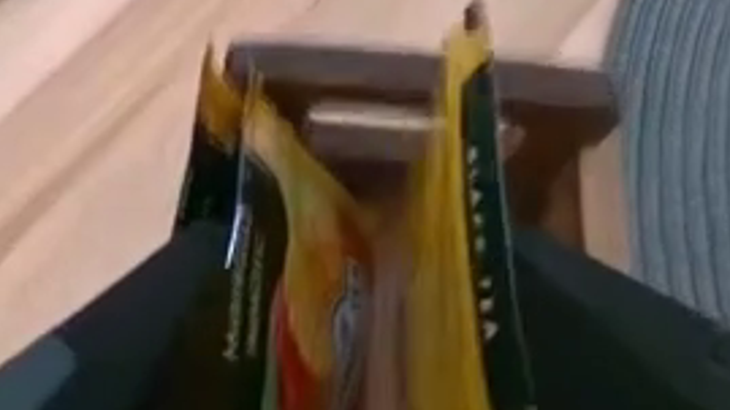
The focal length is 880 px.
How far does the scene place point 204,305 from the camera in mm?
86

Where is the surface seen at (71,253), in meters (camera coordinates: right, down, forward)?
(-0.067, 0.011, 0.197)

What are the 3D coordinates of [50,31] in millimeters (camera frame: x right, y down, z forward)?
(-80, -44, 214)

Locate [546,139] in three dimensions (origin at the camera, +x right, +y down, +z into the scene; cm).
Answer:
(3.3, -1.2, 16.6)

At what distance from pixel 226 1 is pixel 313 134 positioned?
83 mm

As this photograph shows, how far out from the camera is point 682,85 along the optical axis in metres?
0.228

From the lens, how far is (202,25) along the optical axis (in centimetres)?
21.9

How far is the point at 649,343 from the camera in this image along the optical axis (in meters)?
0.076

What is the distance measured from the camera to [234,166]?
0.124 meters

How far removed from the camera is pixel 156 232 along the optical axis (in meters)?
0.201

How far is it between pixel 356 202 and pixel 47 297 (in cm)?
7.5

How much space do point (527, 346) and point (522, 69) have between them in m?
0.071

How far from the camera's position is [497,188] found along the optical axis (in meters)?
0.104

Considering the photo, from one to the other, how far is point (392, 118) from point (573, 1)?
102mm

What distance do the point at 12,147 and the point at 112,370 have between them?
152mm

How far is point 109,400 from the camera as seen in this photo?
64 millimetres

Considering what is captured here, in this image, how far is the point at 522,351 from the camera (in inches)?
3.84

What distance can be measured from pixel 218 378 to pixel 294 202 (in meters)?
0.051

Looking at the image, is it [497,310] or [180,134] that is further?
[180,134]
